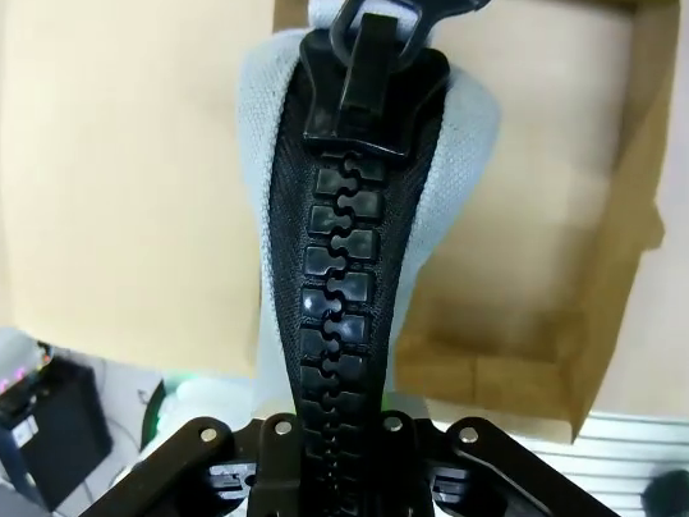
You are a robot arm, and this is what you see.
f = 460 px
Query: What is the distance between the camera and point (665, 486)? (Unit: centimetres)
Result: 43.8 centimetres
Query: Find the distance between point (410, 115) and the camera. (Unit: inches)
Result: 3.5 inches
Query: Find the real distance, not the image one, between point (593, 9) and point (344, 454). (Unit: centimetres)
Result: 27.0 centimetres
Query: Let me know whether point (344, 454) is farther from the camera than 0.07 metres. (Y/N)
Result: Y
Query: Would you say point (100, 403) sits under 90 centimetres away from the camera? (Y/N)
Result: N
